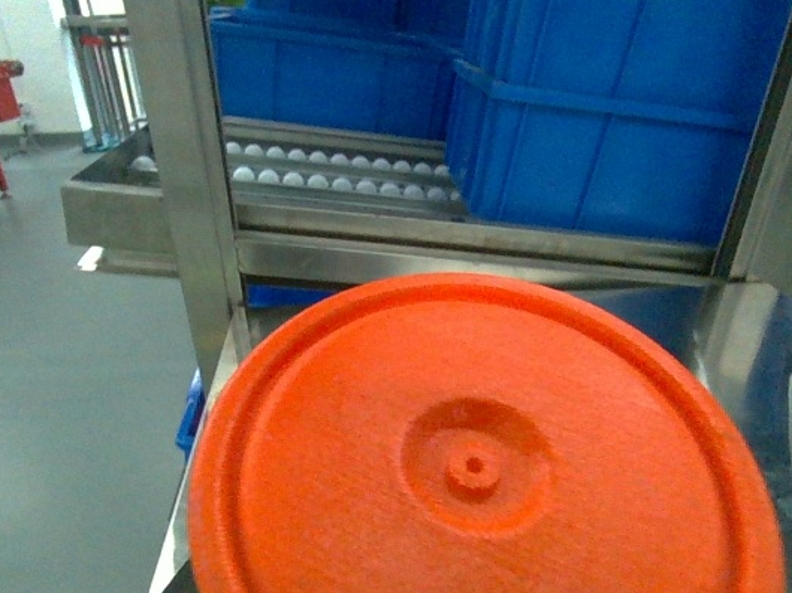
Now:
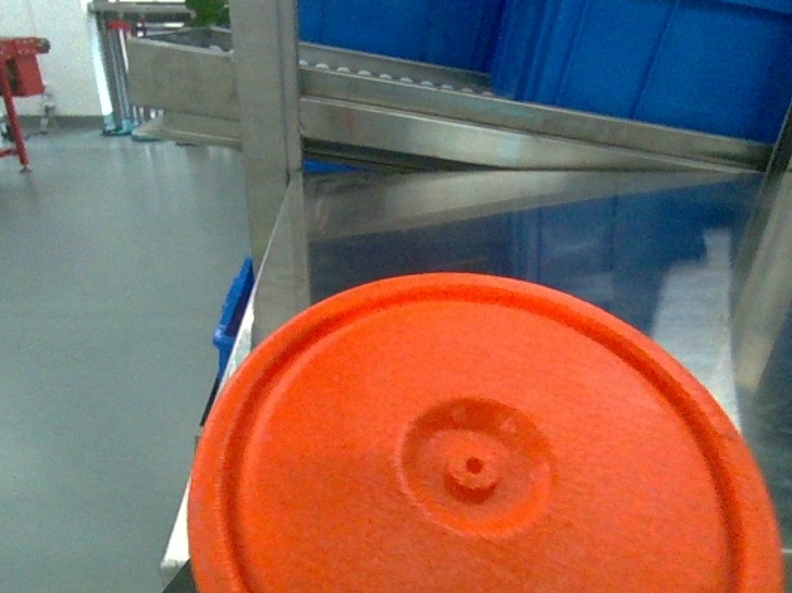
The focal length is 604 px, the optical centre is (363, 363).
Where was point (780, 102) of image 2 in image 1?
[721, 206]
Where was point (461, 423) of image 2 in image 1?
moved
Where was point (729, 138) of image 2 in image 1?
[673, 243]
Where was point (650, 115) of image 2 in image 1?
[594, 221]
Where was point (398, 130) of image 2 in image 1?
[339, 260]
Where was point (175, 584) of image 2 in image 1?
on the gripper
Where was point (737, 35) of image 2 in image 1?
[673, 147]
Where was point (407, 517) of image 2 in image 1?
moved
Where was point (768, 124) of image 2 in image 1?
[710, 228]
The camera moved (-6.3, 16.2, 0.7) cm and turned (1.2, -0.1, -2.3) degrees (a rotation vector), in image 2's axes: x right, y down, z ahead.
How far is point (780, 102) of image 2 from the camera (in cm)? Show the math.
Same point in image 1: (721, 206)
Lens distortion: small
Without the rotation = (721, 206) rotated by (-1.2, 0.1, 2.3) degrees = (726, 234)
Disparity in y = 234 - 102 = 132 px
Pixels from centre = 234 - 363 = -129 px
Depth = (focal length × move down - pixels from centre × move ahead) / disparity = (604 × 16.2 - (-129) × 0.7) / 132 = (9784.8 - (-90.3)) / 132 = 9875.1 / 132 = 74.8 cm
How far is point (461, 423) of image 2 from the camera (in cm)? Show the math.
Same point in image 1: it moved, so can't triangulate
Estimated depth ≈ 6.8 cm
